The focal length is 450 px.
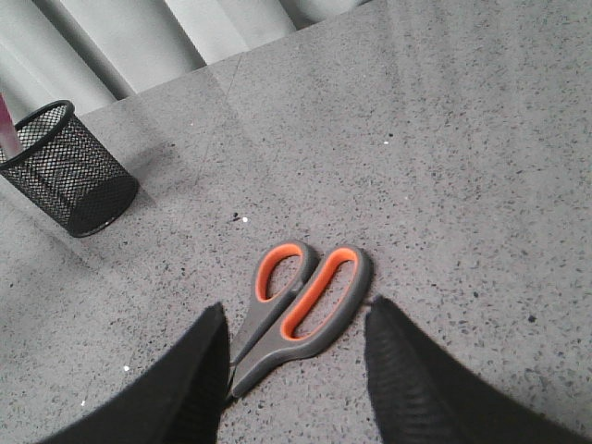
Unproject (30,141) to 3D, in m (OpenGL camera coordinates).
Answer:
(-0.255, 0.068, -0.434)

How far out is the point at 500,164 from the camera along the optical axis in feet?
0.894

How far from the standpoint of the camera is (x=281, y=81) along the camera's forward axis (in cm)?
47.4

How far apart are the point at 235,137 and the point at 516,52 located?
24.8 centimetres

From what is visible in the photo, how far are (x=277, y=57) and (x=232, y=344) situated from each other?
359 millimetres

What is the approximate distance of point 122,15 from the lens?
1.857ft

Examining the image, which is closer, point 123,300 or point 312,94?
point 123,300

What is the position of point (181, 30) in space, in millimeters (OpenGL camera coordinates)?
(-155, 240, -599)

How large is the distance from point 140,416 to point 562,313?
19.3 cm

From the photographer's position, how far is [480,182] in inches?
10.60

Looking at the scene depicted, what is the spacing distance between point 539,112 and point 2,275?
1.607 feet

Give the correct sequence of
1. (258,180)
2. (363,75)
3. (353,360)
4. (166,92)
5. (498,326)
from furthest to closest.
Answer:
(166,92), (363,75), (258,180), (353,360), (498,326)

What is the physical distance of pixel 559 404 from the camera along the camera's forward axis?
0.178 metres

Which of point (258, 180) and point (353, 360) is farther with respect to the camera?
point (258, 180)

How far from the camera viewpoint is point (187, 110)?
1.728 ft

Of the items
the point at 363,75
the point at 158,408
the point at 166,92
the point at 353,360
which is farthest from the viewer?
the point at 166,92

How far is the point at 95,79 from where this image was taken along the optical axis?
0.649 meters

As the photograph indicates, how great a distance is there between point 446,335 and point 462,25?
293 mm

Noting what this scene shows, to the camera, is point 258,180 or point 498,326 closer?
point 498,326

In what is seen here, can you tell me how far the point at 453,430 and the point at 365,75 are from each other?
0.382 m

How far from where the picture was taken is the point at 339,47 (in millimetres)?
469

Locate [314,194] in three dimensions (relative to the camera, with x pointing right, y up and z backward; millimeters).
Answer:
(10, 13, -329)

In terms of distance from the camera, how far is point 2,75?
65.2 cm
